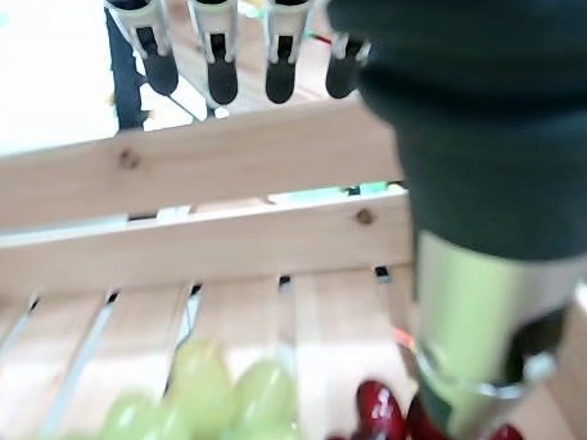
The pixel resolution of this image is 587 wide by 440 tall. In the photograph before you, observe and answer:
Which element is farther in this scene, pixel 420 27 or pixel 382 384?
pixel 382 384

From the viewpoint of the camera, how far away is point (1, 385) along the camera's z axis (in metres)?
0.236

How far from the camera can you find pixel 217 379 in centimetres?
15.3

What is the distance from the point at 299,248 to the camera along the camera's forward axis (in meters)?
0.273

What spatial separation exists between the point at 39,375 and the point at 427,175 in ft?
0.878

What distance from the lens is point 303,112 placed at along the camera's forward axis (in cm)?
23.5

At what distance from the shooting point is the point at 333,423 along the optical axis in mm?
196

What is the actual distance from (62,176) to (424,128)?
0.835ft

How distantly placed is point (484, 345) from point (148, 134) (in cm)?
21.6

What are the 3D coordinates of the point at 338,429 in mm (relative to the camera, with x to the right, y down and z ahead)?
(21, 98, 193)

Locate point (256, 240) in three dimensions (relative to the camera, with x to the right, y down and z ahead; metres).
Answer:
(-0.025, 0.014, 0.271)

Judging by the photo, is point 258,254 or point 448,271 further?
point 258,254

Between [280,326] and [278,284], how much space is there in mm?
37

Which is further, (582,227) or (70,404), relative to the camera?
(70,404)

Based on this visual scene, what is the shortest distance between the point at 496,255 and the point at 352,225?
19.3cm

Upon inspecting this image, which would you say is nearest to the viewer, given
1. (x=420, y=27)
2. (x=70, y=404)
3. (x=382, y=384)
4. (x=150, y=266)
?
(x=420, y=27)

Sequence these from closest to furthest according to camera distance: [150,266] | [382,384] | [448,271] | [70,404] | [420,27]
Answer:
[420,27] → [448,271] → [382,384] → [70,404] → [150,266]

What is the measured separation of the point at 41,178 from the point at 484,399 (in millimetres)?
270

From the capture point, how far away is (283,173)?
0.826 ft

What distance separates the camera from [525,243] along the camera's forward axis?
69mm

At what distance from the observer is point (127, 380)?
0.754ft

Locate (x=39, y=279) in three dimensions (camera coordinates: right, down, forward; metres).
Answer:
(-0.188, 0.044, 0.286)

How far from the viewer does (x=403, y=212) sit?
0.262 metres
